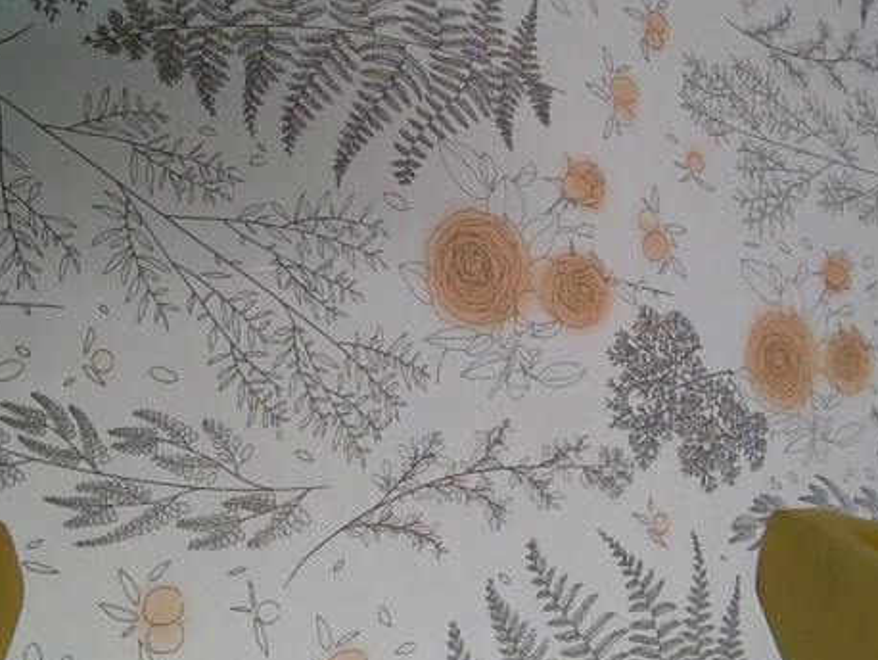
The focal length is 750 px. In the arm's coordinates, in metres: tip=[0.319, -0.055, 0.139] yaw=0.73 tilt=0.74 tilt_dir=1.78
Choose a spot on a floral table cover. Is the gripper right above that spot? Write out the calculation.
Floral table cover: pixel (378, 227)
Going straight down, the gripper lands at: (198, 474)
Offset right in the image ≈ 0.055 m
Offset up in the image ≈ 0.075 m
Image right, in the arm's axes = (cos(yaw), sin(yaw)) = (cos(0.73), sin(0.73)) = (0.745, 0.667)
Image up, in the arm's axes = (-sin(yaw), cos(yaw)) = (-0.667, 0.745)
Move = offset right × image right + offset up × image up = 0.055 × (0.745, 0.667) + 0.075 × (-0.667, 0.745) = (-0.009, 0.093) m
Target = tip + move = (0.319, -0.055) + (-0.009, 0.093) = (0.310, 0.038) m
Length of the move = √((-0.009)² + 0.093²) = 0.093 m
Lined up (within 0.02 m)? 0.093 ≥ 0.02, so no
